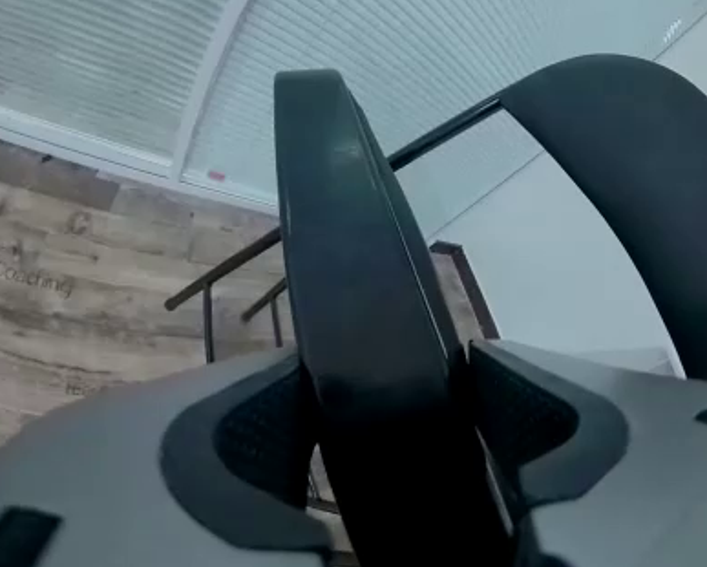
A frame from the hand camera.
What's the z-distance of the surface at <495, 191> from the camera? Measure in centimetres. Format: JSON
=> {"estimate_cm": 106.0}
Are the camera and the surface at <216, 88> separated by more than 30 centimetres? Format: JSON
=> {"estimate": true}
So how far away from us is the surface at <643, 222> in this picture? Measure in centimetres. Format: JSON
=> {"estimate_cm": 15.7}
How far into the scene is the surface at <497, 85>, counting from the camera? Measure in centimetres. Format: JSON
=> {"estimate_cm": 56.9}
Camera distance of the surface at <238, 19>? Measure in centimetres. Format: JSON
=> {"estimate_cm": 37.1}
How far off is the surface at <654, 172> from whoever took this picture? Measure in centimetres. Format: JSON
=> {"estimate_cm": 14.4}
